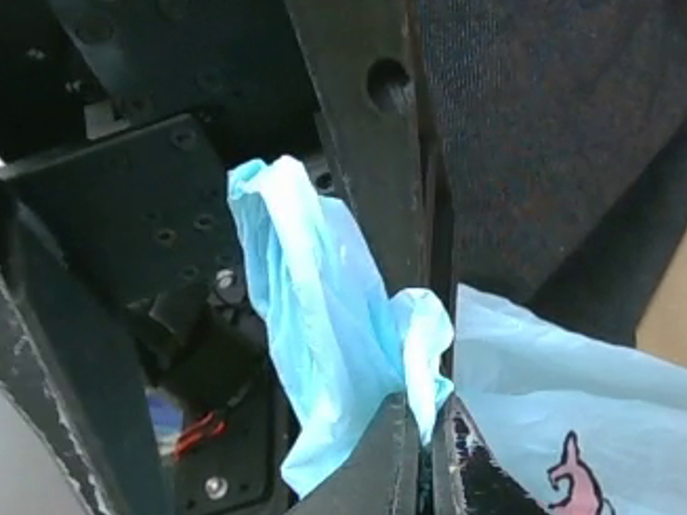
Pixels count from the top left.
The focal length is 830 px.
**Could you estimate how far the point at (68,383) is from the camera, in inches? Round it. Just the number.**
6

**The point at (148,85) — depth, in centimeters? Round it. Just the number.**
16

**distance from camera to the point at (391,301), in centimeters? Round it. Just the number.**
15

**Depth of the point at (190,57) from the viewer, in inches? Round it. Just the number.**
6

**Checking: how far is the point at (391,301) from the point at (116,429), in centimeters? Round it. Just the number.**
6

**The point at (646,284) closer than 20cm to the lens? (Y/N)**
N

